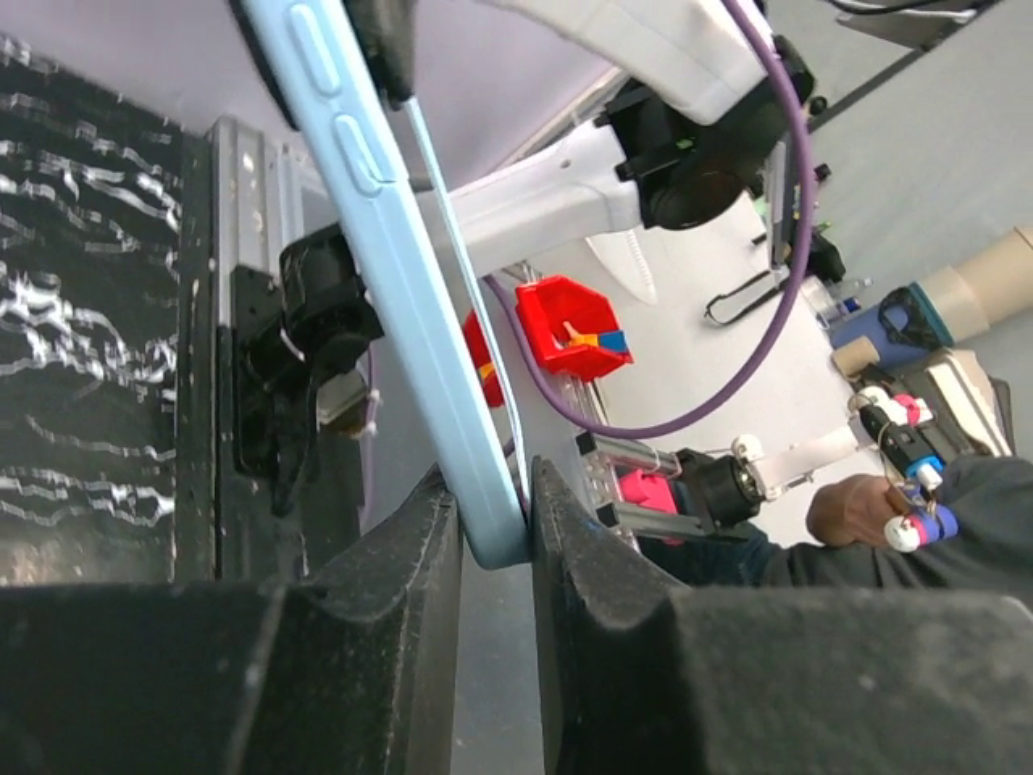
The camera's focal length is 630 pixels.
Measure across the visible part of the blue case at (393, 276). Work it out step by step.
Real size ≈ 1.2 cm
Edge pixels: (368, 287), (435, 259)
Size in the image = √((435 − 368)² + (287 − 259)²) = 73 px
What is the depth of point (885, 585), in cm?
87.6
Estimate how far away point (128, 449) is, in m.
0.416
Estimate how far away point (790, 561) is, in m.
0.983
